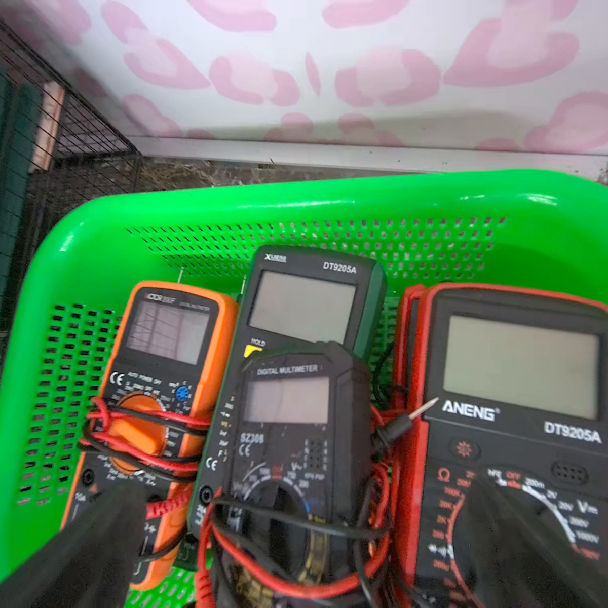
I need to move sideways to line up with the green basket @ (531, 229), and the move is 12 centimeters right.
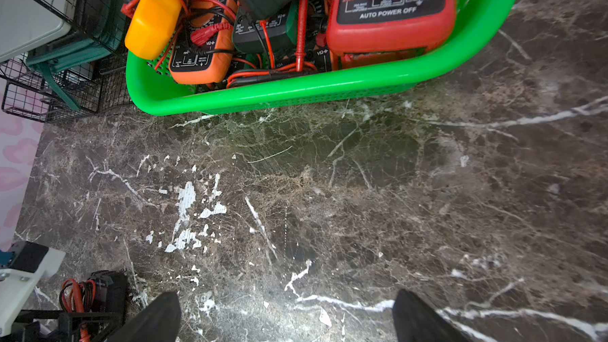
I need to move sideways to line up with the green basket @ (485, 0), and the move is 13 centimeters right.
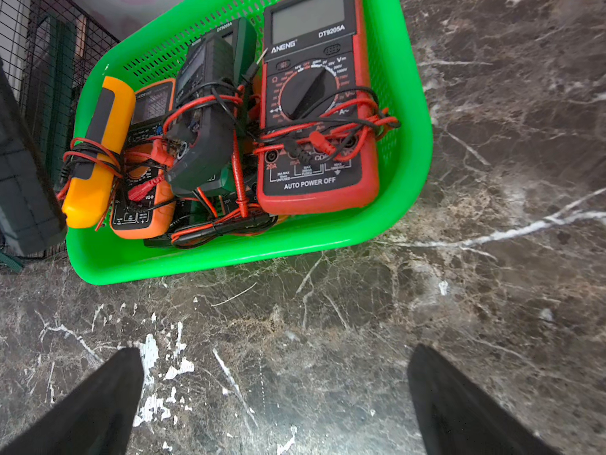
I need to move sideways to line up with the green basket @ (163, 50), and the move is 14 centimeters left.
